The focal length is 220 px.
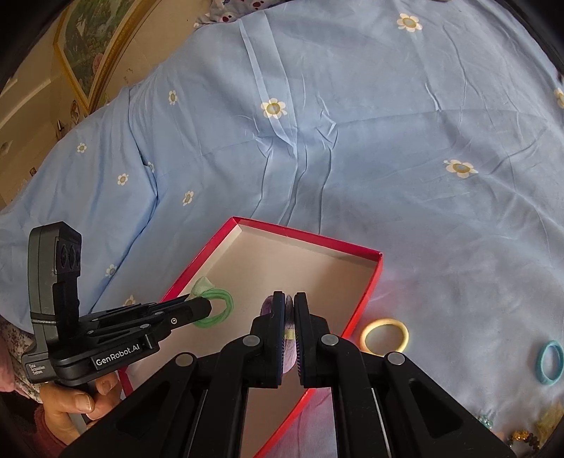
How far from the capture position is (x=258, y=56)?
311 mm

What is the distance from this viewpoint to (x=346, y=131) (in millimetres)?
319

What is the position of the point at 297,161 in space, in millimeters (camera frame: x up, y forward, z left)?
(145, 373, -19)

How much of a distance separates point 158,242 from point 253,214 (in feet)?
0.948

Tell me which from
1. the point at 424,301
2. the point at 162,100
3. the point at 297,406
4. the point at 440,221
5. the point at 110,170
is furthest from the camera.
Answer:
the point at 110,170

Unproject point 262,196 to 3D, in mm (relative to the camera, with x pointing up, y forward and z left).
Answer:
(82, 390, 45)

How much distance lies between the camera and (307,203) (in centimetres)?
30.3

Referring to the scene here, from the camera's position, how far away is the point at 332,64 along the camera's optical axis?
0.284 metres

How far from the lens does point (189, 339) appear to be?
219mm

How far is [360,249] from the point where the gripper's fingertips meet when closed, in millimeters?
90

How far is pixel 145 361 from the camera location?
21.7 centimetres

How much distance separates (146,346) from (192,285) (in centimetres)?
17.3

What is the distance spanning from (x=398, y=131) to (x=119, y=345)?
1.316 feet

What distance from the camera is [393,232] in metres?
0.200

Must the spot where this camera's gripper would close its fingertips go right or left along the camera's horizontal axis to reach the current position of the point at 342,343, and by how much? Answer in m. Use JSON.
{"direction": "right", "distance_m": 0.020}

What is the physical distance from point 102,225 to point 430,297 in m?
0.826

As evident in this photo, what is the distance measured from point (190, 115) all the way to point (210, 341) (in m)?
0.511

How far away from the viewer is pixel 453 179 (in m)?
0.196

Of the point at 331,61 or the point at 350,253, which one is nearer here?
the point at 350,253

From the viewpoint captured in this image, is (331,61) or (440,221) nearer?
(440,221)

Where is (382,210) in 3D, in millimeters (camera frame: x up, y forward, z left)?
(34, 218, -104)

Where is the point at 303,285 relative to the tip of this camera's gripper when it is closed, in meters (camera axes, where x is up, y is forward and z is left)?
(-0.007, 0.082, -0.016)

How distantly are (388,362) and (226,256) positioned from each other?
0.256m

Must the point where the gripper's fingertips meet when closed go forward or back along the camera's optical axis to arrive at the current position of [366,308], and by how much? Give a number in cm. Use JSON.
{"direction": "forward", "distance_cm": 4.3}

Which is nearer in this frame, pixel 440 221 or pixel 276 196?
pixel 440 221

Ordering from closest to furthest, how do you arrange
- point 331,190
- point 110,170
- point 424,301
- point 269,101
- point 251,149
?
1. point 424,301
2. point 331,190
3. point 269,101
4. point 251,149
5. point 110,170

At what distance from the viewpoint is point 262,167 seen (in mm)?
402
